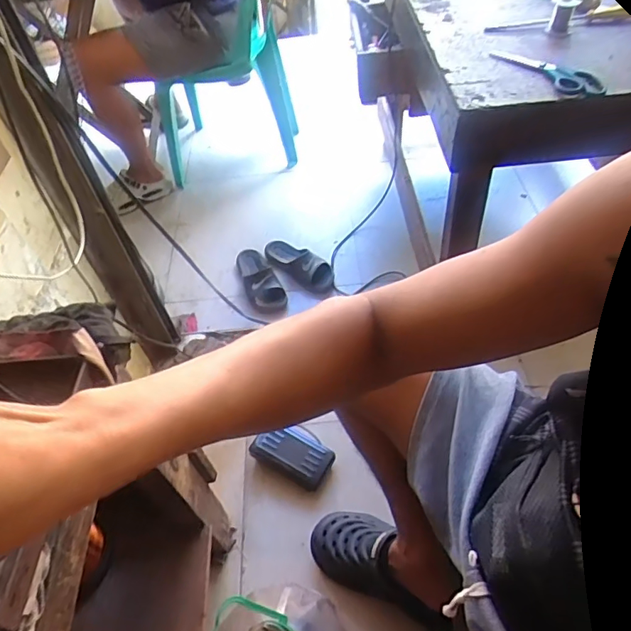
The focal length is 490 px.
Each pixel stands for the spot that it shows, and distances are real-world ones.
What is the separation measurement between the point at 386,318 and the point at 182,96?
199.5 cm

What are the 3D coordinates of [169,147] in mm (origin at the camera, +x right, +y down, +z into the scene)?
(-598, -688, 2021)

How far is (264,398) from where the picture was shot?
324 millimetres

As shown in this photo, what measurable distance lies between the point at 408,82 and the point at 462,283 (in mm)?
1136

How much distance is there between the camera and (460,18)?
1034 millimetres

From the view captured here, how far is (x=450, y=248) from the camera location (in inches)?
43.55

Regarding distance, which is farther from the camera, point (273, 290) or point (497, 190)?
point (497, 190)

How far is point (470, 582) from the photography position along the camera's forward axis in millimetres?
483

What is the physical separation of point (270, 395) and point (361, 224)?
54.43 inches

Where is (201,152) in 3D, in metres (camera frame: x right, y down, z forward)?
(-0.505, -0.722, 2.184)

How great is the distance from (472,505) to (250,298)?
1.064 m

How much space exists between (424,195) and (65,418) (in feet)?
5.159

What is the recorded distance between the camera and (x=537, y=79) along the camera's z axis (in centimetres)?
85.5

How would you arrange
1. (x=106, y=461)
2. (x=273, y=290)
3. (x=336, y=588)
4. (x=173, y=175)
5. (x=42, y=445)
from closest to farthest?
(x=42, y=445), (x=106, y=461), (x=336, y=588), (x=273, y=290), (x=173, y=175)

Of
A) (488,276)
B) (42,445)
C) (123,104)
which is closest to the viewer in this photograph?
(42,445)

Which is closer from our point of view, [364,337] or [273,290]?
[364,337]

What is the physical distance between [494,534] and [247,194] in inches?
66.24

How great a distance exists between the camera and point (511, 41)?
3.160 feet

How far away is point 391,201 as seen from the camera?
163.1 cm

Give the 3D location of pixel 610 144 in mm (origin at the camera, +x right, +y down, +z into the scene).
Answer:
(523, -304, 877)

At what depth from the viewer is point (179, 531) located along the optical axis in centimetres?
74.4

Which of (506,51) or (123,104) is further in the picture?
(123,104)

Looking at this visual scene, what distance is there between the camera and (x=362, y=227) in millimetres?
1652
